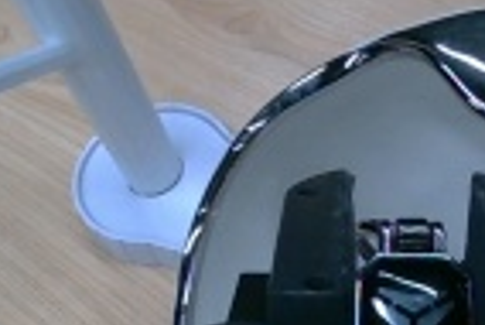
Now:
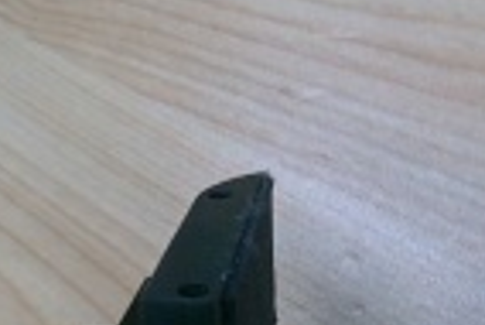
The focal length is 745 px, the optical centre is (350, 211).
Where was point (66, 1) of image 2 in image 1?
out of view
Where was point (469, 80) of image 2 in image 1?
out of view
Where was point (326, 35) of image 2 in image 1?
out of view
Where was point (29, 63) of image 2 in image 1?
out of view
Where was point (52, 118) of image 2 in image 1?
out of view
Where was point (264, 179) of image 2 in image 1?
on the gripper
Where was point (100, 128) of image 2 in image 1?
out of view
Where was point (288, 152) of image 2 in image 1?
out of view
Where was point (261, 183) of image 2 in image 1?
on the gripper
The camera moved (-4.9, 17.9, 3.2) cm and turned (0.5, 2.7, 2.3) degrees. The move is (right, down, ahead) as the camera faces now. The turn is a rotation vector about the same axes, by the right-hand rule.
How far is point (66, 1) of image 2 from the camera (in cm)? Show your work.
In image 1: out of view, so can't triangulate
Depth by eye ≈ 15.8 cm
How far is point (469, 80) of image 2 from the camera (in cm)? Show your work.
In image 1: out of view, so can't triangulate
Depth by eye ≈ 13.7 cm
